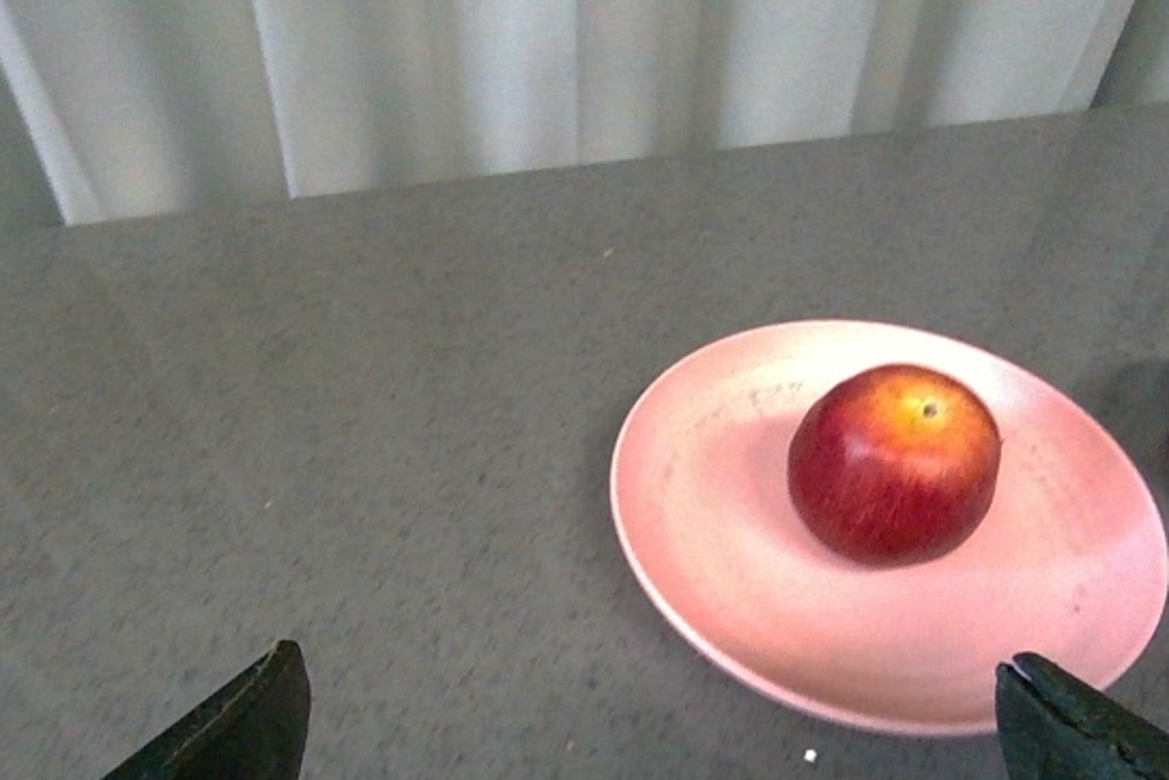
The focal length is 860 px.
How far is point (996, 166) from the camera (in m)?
0.61
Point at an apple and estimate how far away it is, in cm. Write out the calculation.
Pixel: (895, 454)
Edge pixels: (789, 464), (998, 464)
Apparent size = 998 - 789 = 209 px
True size ≈ 7.7 cm
Depth = focal length × true size / apparent size = 860 × 7.7 / 209 = 31.7 cm
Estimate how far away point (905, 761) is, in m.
0.31
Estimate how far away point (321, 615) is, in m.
0.36
